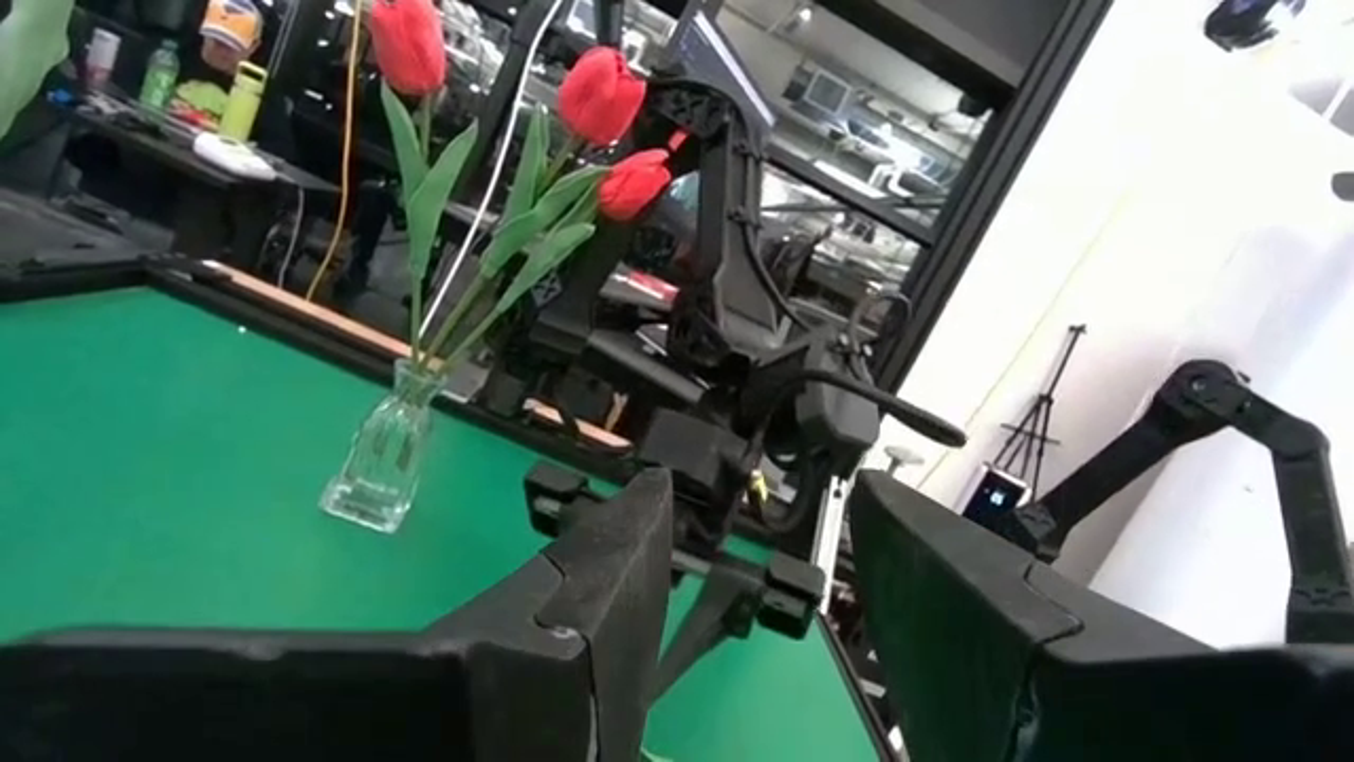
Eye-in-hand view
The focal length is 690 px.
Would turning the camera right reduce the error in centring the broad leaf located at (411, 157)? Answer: No
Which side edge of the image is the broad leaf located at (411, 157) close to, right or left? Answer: Left
